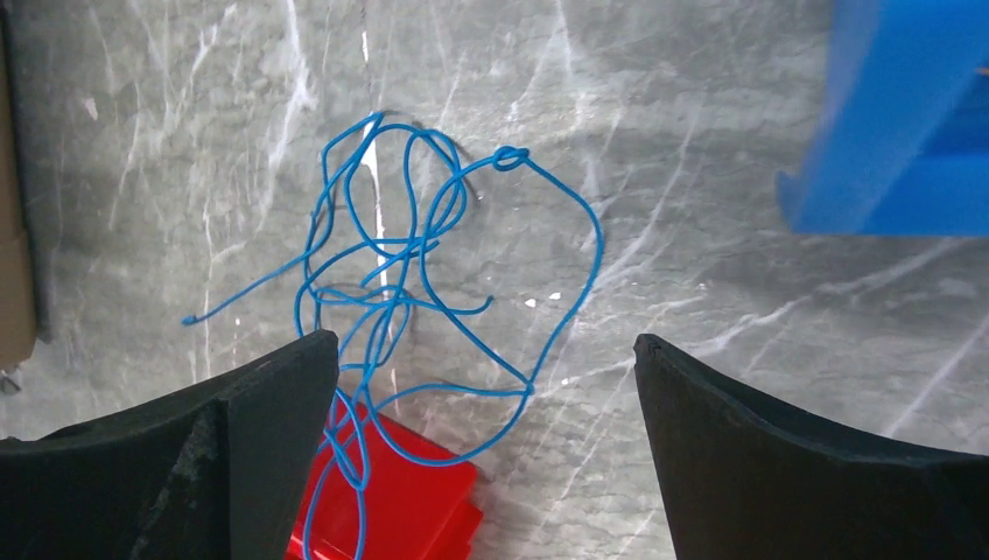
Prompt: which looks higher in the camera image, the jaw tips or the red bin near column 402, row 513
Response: The jaw tips.

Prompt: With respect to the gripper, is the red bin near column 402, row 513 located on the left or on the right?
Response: Left.

